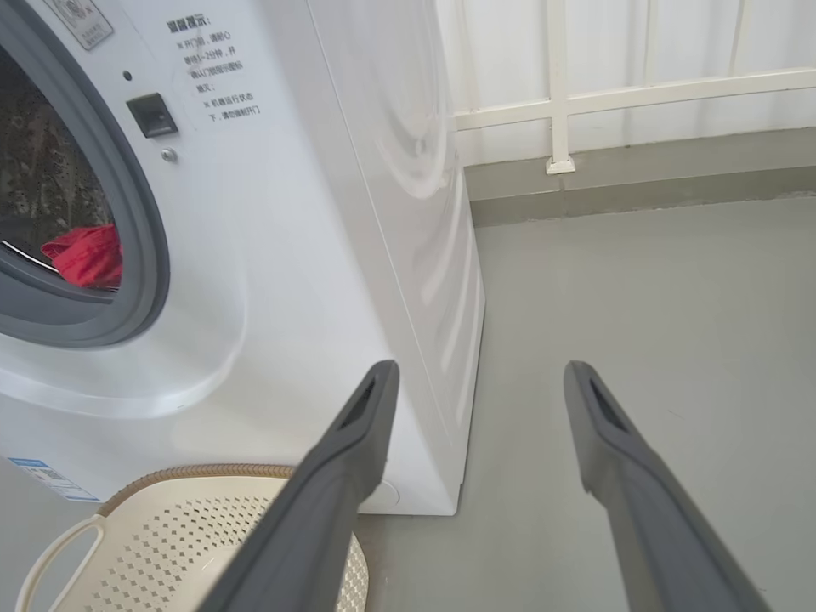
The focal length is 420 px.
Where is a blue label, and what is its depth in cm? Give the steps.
Pixel: (43, 478)
Opposite edges: (18, 457), (87, 502)
Size in pixels = sqrt((87 - 18)**2 + (502 - 457)**2) = 82 px
Actual size ~ 10.6 cm
Depth = focal length * actual size / size in pixels = 420 * 10.6 / 82 = 54.3 cm
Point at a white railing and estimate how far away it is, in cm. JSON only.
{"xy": [688, 88], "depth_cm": 94.4}
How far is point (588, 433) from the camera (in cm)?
8.7
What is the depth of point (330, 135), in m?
0.231
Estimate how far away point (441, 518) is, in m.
0.497
